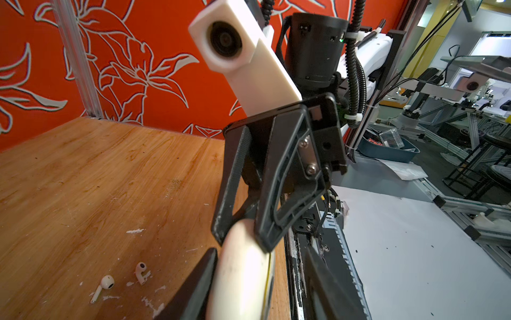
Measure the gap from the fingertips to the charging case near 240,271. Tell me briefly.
It measures 0.018 metres.
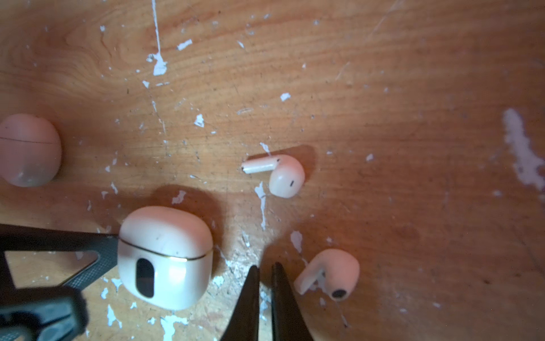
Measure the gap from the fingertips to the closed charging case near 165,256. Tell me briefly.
It measures 0.051 metres.
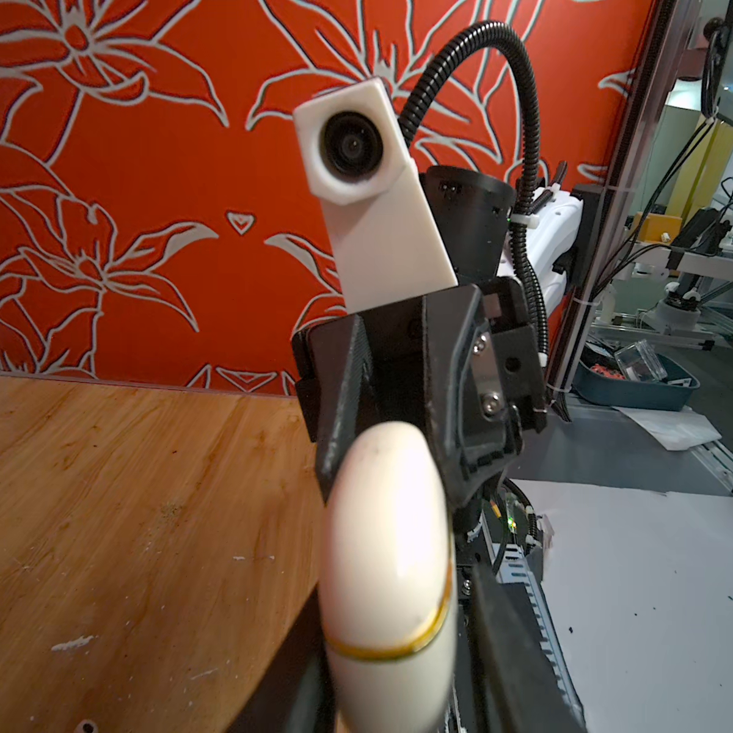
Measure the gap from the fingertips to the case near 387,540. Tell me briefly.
It measures 0.030 metres.
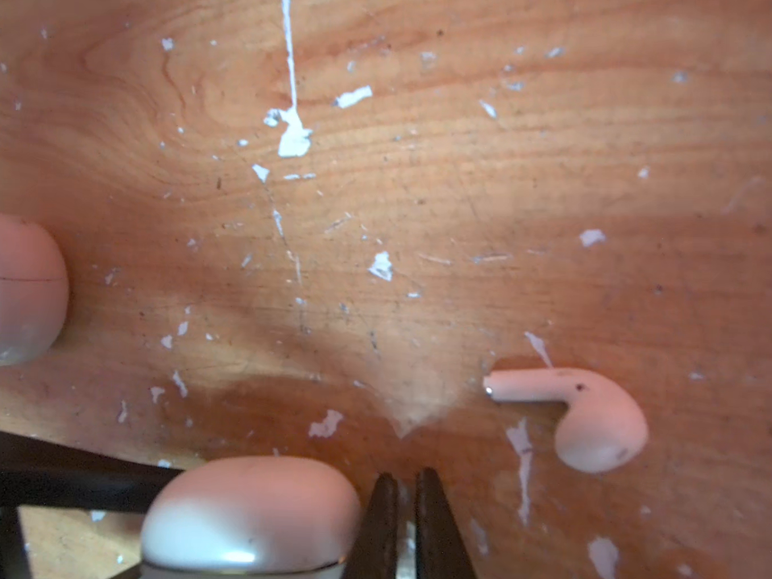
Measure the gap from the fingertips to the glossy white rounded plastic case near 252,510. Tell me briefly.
It measures 0.037 metres.
